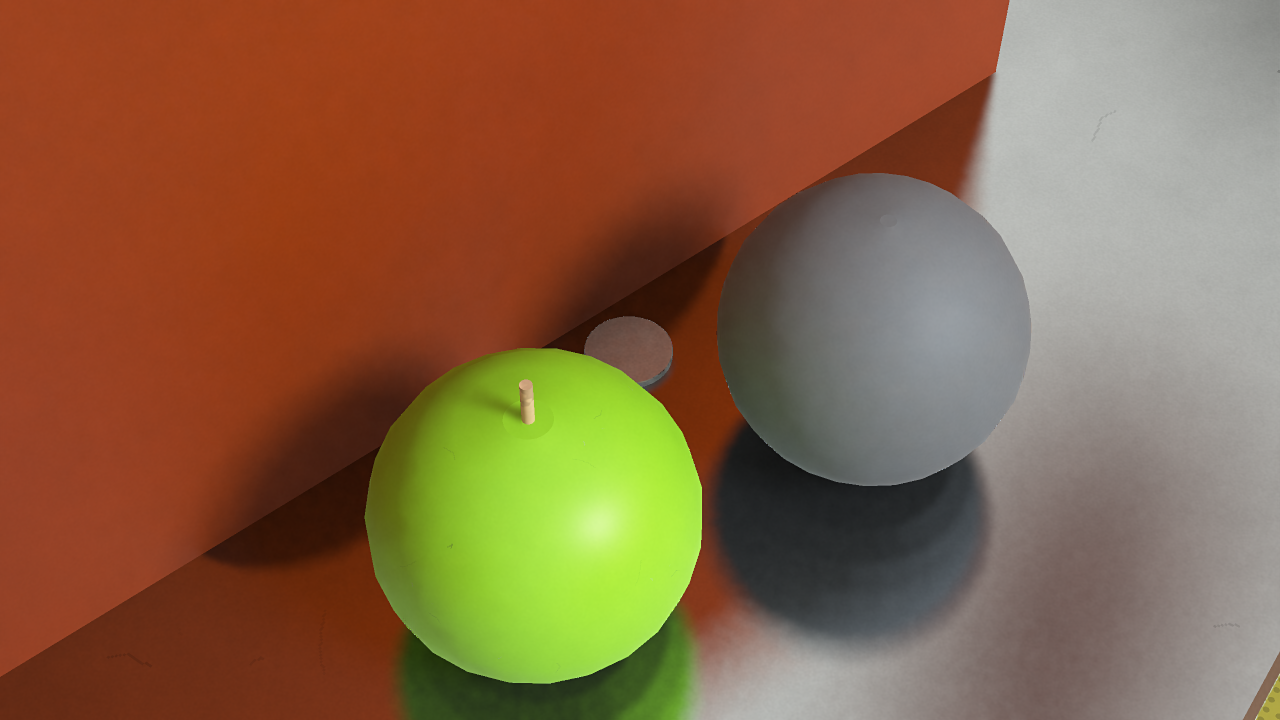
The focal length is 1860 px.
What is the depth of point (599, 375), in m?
0.360
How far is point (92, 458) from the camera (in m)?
0.360
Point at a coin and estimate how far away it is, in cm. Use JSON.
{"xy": [632, 348], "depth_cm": 43.6}
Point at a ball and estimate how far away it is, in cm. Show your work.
Location: (874, 329)
Edge pixels: (729, 387), (1019, 271)
Apparent span = √((1019 − 729)² + (387 − 271)²) = 312 px
Actual span ≈ 6.4 cm
Depth = focal length × actual span / apparent span = 1860 × 6.4 / 312 = 38.2 cm
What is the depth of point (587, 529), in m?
0.340
